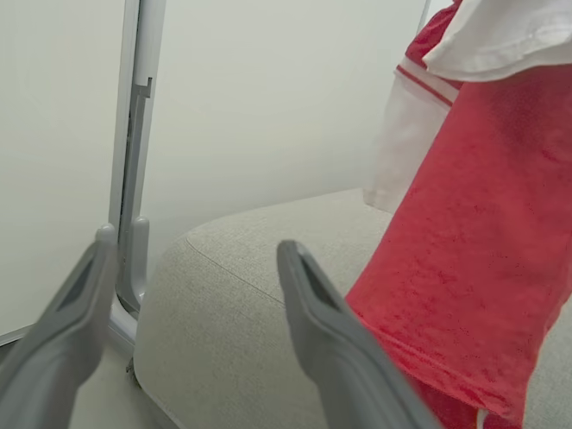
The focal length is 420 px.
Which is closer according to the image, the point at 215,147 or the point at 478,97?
the point at 478,97

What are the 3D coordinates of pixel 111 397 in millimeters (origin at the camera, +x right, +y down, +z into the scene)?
(-288, 307, 657)

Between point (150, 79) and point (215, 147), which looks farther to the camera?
point (215, 147)

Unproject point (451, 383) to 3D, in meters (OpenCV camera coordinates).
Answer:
(0.104, 0.108, 0.286)

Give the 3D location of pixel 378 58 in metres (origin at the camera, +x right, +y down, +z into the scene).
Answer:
(0.261, -0.453, 1.286)

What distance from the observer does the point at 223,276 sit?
47.1 cm

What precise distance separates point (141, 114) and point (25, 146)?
208 millimetres

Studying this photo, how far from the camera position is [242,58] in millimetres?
837

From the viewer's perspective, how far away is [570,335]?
43.9 cm

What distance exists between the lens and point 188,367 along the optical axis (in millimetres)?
480

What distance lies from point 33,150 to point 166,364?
1.168ft

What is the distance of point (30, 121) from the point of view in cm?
53.5

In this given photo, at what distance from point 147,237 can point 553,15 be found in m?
0.718

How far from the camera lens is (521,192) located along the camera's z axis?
0.290m

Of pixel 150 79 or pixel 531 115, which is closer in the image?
pixel 531 115

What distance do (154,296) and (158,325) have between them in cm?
3.8

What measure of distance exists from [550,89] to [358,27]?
3.106 feet

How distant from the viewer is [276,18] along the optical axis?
0.871 meters

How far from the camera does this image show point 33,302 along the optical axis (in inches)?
25.12

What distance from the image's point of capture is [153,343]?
523 mm

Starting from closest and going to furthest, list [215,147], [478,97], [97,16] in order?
[478,97] < [97,16] < [215,147]

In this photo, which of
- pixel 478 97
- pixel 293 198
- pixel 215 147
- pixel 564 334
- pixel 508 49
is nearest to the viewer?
pixel 508 49

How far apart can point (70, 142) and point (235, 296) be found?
0.369 metres
